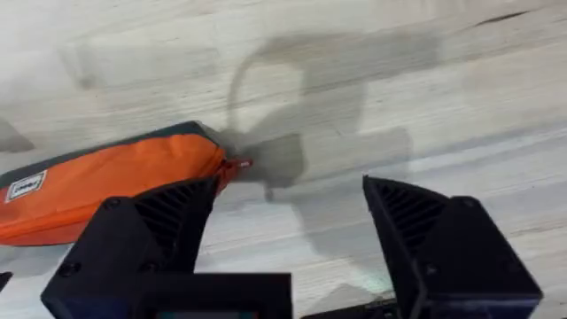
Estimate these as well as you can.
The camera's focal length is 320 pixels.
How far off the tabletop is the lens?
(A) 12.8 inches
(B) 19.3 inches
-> A
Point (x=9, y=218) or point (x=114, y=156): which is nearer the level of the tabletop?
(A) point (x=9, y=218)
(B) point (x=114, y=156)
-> B
